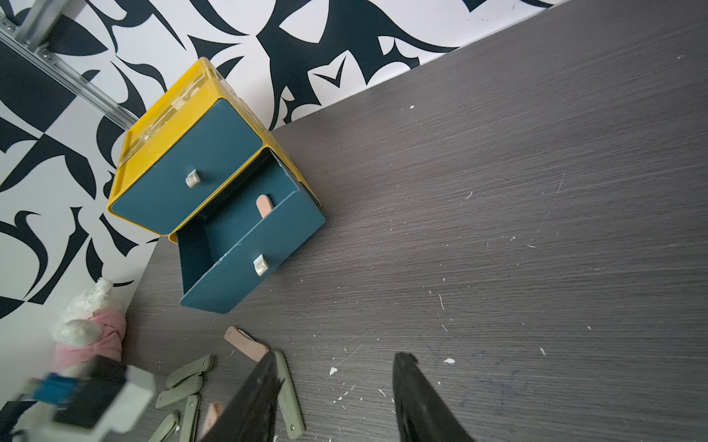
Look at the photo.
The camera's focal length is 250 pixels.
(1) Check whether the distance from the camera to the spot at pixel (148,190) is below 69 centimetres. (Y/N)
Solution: Y
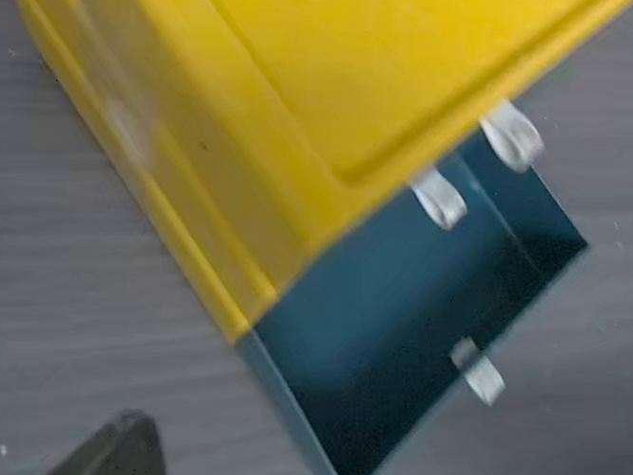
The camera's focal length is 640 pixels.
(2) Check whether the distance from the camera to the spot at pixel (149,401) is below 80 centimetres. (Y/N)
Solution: Y
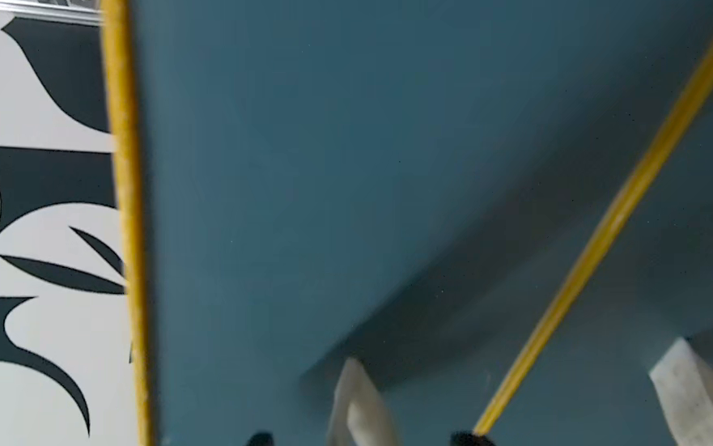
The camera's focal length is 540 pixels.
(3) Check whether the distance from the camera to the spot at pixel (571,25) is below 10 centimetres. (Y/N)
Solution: Y
